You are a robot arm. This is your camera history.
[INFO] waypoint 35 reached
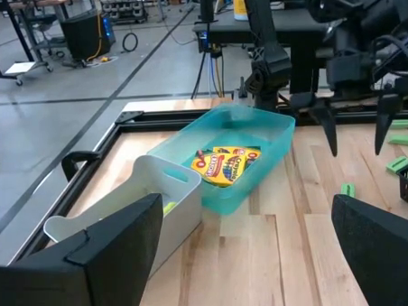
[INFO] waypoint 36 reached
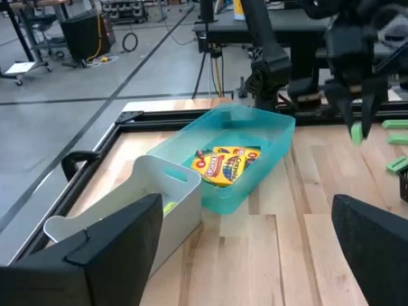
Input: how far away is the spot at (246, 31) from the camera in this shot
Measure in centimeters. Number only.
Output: 97
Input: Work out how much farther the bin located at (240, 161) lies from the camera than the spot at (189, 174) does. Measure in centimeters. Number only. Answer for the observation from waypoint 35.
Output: 8
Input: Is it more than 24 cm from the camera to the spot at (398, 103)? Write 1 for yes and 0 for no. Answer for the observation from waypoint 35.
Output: 1
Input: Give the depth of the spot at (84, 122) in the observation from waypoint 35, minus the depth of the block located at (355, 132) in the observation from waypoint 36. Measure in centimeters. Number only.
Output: 227
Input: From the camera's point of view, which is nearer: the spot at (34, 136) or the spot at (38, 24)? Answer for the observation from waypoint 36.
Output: spot at (34, 136)
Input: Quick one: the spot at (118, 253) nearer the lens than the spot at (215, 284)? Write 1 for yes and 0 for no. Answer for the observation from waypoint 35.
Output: 1
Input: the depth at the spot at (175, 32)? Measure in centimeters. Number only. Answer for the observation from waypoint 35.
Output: 488
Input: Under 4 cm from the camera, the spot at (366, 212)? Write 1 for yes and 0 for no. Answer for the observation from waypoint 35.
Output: 0
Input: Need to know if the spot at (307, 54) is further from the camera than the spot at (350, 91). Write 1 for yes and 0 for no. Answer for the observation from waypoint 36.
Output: 1
